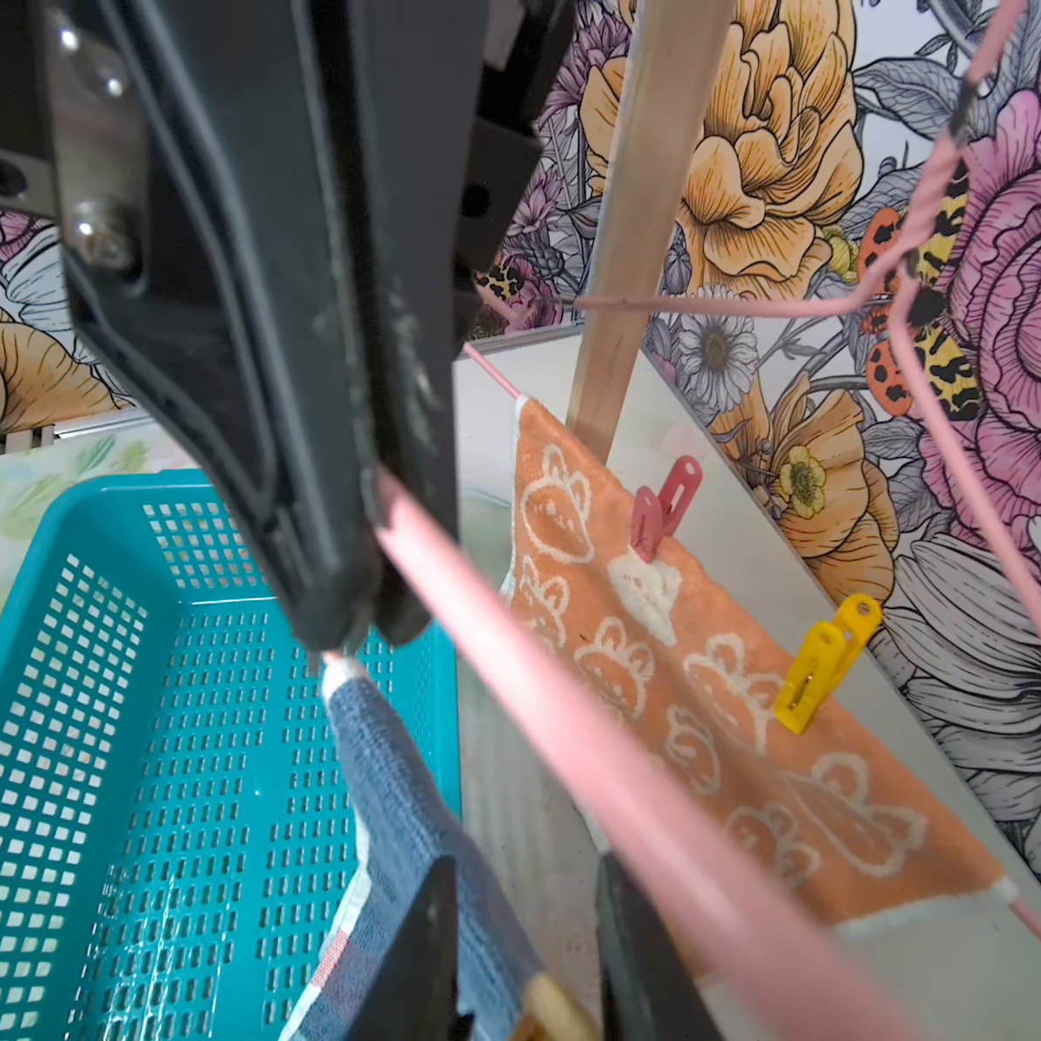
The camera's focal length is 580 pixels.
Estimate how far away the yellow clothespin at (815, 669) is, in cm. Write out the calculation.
True size ≈ 5.6 cm
Opposite edges: (779, 722), (868, 595)
Size in pixels = sqrt((868 - 779)^2 + (722 - 595)^2) = 155 px
Distance = focal length * true size / size in pixels = 580 * 5.6 / 155 = 21.0 cm
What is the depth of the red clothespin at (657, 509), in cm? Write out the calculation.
True size ≈ 4.7 cm
Opposite edges: (635, 551), (686, 455)
Size in pixels = sqrt((686 - 635)^2 + (551 - 455)^2) = 109 px
Distance = focal length * true size / size in pixels = 580 * 4.7 / 109 = 25.0 cm
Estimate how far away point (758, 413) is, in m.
0.574
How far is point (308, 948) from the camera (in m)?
0.352
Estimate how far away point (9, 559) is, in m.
0.471
